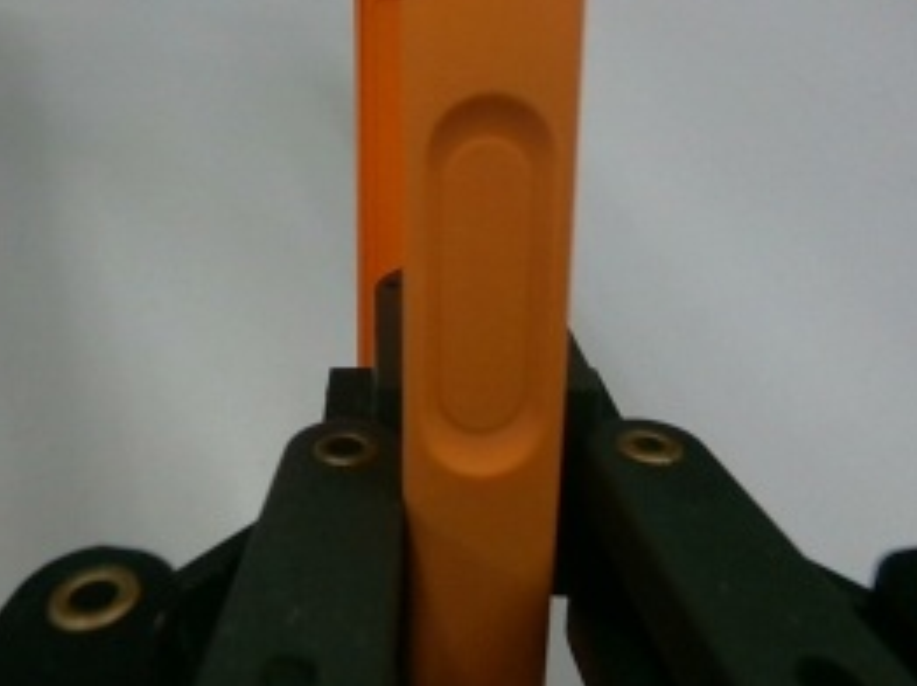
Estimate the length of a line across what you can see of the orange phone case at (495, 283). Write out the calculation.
Actual span ≈ 1.2 cm
Edges: (404, 283), (565, 283)
Apparent span = 565 - 404 = 161 px
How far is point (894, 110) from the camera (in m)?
0.333
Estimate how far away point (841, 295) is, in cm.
24.9
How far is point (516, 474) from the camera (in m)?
0.063
